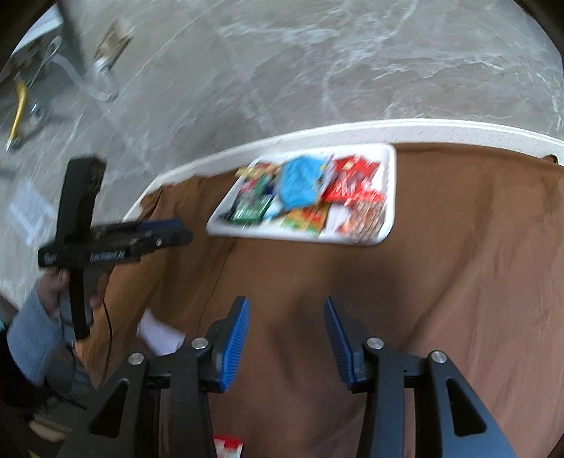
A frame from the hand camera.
The z-distance from the camera to the spot at <315, 423> is 5.4 in.
The z-distance from the camera to the spot at <395, 90> is 10.1 in.
The z-distance from the camera to the spot at <169, 72> is 12.9 in.
The z-distance from the camera to the spot at <431, 209> is 9.0 in.
